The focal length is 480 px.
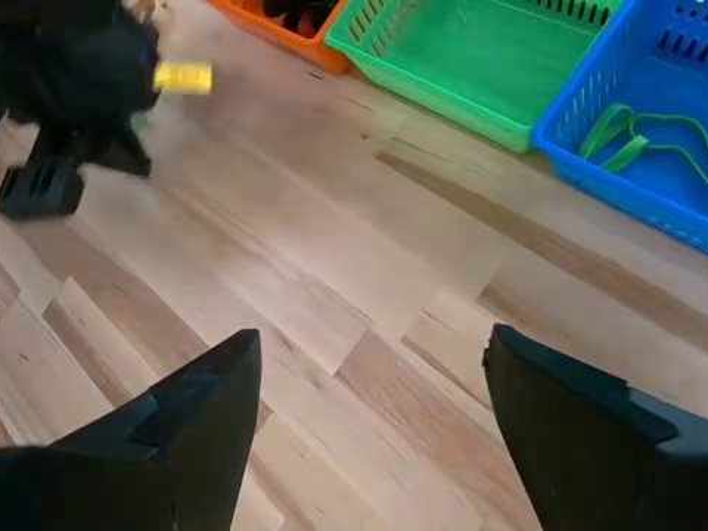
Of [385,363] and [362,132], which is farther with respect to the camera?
[362,132]

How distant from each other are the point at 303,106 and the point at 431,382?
22.3 cm

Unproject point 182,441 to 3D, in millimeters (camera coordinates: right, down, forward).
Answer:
(-23, 23, 63)

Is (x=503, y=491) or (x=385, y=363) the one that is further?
(x=385, y=363)

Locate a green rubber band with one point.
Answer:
(629, 151)

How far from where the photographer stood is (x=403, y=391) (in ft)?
0.958

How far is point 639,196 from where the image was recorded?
0.227 meters

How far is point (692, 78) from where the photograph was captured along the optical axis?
0.275 m

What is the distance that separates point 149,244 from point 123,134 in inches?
3.45

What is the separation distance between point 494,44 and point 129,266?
321 millimetres

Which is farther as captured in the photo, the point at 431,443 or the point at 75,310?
the point at 75,310

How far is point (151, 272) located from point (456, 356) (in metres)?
0.246

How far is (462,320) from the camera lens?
11.44 inches

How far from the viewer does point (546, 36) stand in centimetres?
31.1

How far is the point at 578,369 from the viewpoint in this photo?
85mm

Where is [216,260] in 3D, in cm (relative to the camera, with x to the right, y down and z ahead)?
(-10.4, -0.4, 36.0)

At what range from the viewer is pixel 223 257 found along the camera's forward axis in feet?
1.177

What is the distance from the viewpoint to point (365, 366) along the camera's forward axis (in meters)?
0.303
